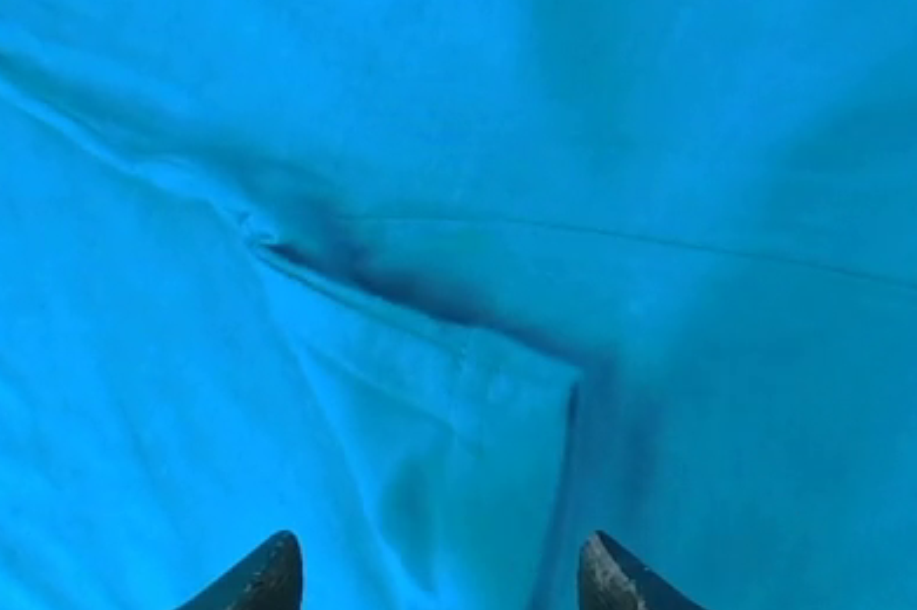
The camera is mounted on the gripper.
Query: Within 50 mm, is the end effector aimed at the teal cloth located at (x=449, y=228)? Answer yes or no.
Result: yes
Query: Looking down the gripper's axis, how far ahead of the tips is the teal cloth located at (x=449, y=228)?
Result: 0.058 m along the approach axis.
